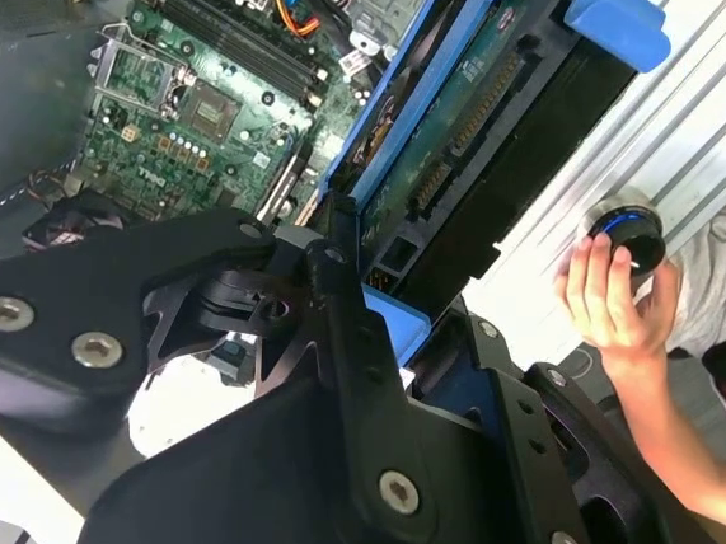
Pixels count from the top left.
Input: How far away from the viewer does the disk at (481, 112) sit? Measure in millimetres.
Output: 109
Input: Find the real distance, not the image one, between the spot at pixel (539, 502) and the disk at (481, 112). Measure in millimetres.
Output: 77
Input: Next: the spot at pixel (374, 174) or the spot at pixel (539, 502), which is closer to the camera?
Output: spot at pixel (539, 502)
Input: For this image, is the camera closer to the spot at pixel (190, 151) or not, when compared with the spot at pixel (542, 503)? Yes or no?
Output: No.
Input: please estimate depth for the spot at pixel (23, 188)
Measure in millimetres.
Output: 395
